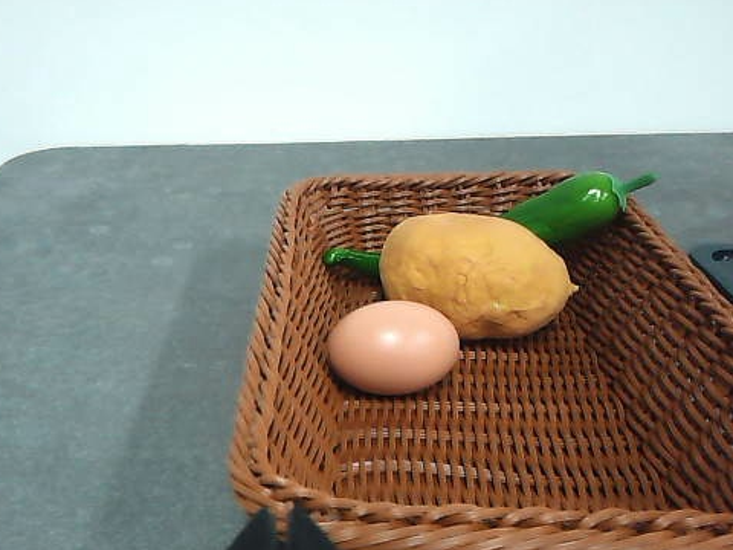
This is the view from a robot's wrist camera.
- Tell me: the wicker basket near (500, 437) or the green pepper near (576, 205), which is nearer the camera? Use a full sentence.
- From the camera's viewpoint, the closer of the wicker basket near (500, 437) and the green pepper near (576, 205) is the wicker basket.
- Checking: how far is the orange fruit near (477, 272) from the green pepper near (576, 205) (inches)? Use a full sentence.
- The distance from the orange fruit near (477, 272) to the green pepper near (576, 205) is 3.4 in.
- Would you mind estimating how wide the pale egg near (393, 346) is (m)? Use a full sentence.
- In reality, the pale egg near (393, 346) is 0.059 m wide.
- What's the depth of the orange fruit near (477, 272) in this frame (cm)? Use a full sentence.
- The camera is separated from the orange fruit near (477, 272) by 32.5 cm.
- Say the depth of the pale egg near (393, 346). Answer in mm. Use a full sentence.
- In this image, the depth of the pale egg near (393, 346) is roughly 303 mm.
